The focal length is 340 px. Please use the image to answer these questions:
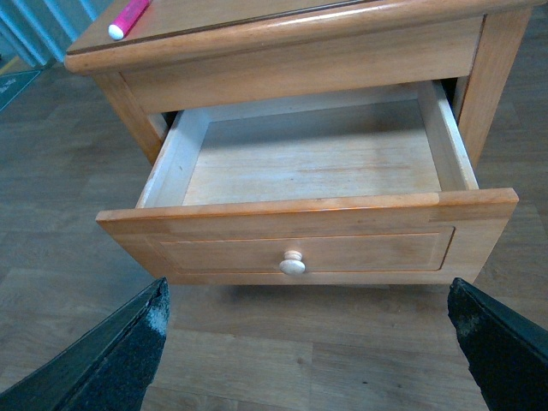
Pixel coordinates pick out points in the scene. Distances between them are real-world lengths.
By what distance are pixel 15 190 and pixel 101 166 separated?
0.977 feet

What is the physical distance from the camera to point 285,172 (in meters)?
0.464

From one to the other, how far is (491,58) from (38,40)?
203.8cm

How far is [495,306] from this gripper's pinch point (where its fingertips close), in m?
0.050

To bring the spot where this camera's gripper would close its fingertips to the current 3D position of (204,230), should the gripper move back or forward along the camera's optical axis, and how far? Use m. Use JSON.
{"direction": "forward", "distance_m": 0.220}

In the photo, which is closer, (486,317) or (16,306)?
(486,317)

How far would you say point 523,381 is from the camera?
0.238 ft

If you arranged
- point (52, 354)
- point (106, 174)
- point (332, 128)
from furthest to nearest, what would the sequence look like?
point (106, 174) > point (52, 354) > point (332, 128)

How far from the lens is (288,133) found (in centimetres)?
51.0

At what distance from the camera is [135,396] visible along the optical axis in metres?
0.081

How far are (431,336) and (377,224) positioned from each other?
1.279 ft

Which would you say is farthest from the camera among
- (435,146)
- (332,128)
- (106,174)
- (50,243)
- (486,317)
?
(106,174)

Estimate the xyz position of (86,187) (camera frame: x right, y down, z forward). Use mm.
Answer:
(-566, -65, 1016)

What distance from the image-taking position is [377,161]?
44.1cm

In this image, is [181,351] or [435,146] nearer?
[435,146]

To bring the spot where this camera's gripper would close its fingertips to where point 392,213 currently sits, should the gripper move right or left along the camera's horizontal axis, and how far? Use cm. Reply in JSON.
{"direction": "right", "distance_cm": 8.6}

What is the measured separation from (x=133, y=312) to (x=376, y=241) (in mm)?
258

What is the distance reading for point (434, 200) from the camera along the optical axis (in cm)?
26.0

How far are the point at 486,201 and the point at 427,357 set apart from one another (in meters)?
0.400

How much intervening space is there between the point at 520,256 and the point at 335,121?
44.0cm

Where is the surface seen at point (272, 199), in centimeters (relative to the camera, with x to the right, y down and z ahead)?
(-0.3, -1.4, 44.0)

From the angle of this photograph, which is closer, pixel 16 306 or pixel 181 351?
pixel 181 351

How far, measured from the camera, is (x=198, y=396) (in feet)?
1.936

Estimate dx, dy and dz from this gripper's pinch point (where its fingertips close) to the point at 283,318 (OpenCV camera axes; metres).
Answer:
(0.009, 0.182, 0.543)

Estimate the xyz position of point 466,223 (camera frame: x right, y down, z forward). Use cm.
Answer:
(15.4, 1.1, 27.3)

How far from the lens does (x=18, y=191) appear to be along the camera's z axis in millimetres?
1078

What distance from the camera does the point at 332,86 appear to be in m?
0.369
